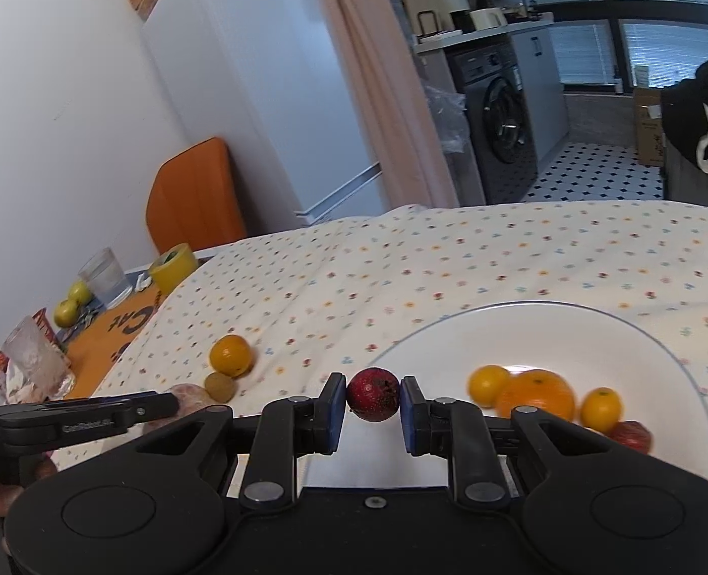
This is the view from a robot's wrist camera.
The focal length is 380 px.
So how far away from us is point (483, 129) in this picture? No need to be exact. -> 1459 millimetres.
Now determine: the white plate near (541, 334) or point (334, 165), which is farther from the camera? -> Point (334, 165).
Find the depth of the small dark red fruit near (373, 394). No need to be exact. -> 127 millimetres.
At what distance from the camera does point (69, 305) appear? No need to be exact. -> 661 millimetres.
